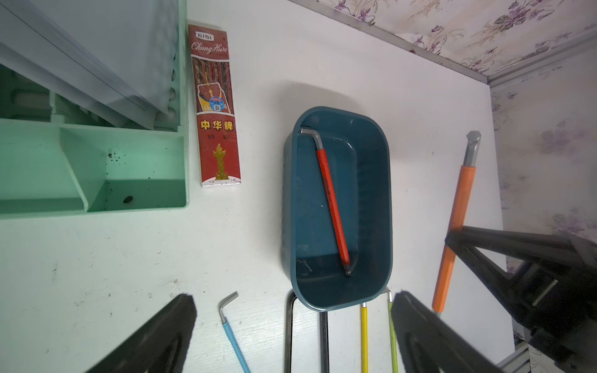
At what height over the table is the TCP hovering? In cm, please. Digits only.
20.5
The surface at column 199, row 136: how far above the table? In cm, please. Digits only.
1.7
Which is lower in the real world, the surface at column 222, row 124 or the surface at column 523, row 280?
surface at column 222, row 124
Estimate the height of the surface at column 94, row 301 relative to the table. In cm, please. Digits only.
0.0
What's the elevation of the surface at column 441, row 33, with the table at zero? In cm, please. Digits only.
2.4
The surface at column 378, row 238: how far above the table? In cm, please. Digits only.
4.6
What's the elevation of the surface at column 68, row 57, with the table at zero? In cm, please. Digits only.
10.3
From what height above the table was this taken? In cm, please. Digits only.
29.6
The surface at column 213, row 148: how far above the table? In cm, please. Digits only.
1.8
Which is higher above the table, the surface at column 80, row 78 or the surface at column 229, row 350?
surface at column 80, row 78
